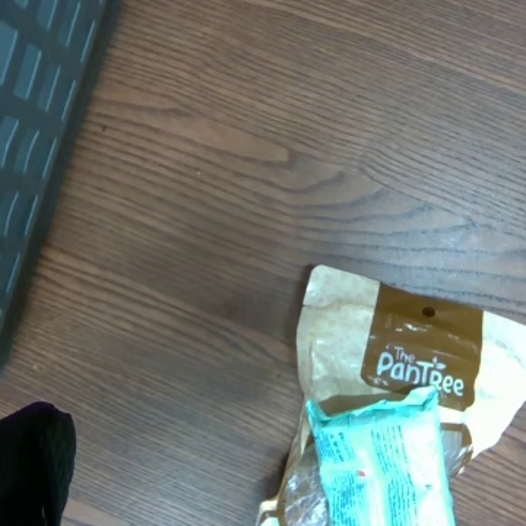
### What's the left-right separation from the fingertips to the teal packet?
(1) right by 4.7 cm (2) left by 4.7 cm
(1)

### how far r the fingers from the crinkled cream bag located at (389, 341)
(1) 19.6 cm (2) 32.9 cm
(1)

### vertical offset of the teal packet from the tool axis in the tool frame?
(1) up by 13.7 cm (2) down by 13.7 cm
(2)

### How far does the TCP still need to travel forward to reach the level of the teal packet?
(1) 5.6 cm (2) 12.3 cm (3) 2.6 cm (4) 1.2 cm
(2)

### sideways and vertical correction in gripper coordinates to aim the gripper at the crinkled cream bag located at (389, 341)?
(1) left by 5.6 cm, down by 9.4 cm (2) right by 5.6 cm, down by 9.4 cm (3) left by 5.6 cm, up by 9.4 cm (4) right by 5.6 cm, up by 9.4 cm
(2)

